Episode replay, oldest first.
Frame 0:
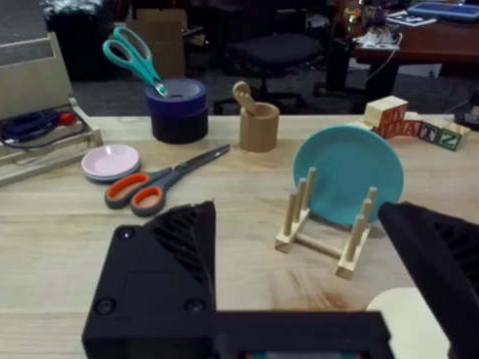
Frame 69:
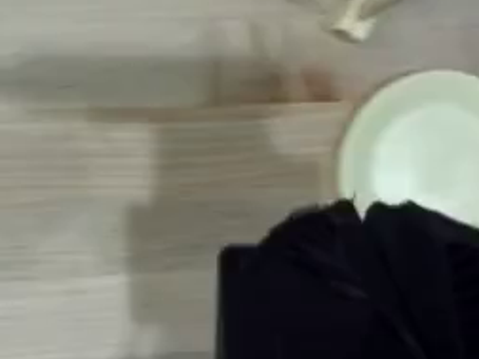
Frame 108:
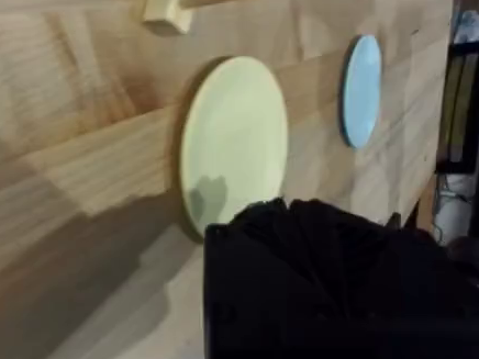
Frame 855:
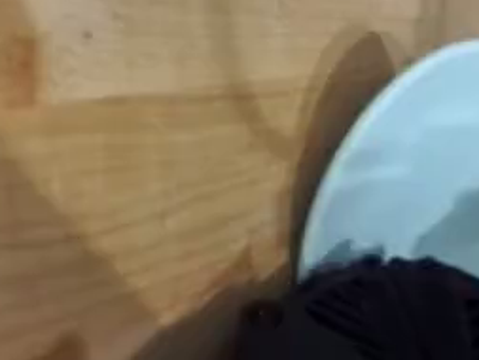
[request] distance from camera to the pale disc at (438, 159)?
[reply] roughly 19.9cm
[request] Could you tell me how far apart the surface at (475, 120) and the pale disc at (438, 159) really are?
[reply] roughly 1.6cm
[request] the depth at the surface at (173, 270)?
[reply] roughly 14.1cm
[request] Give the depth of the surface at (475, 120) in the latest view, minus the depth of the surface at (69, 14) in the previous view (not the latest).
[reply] 5.7cm
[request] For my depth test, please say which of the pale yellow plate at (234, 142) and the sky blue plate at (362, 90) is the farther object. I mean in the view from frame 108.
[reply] the sky blue plate
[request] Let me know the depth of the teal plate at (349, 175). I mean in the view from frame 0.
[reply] roughly 40.2cm
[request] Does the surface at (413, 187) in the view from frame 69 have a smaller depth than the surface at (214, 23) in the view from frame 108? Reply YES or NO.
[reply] NO
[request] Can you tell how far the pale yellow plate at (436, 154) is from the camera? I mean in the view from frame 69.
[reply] roughly 40.4cm
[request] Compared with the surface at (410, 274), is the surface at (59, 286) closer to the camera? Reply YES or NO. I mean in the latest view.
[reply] YES
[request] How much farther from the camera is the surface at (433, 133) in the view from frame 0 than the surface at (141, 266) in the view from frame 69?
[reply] 21.7cm
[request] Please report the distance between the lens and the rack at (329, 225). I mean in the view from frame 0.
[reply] roughly 43.5cm
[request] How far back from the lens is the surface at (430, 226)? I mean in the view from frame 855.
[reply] roughly 20.3cm
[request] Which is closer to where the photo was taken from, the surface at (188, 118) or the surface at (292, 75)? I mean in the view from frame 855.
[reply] the surface at (188, 118)
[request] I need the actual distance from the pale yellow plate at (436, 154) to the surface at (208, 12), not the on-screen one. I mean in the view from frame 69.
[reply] roughly 15.4cm
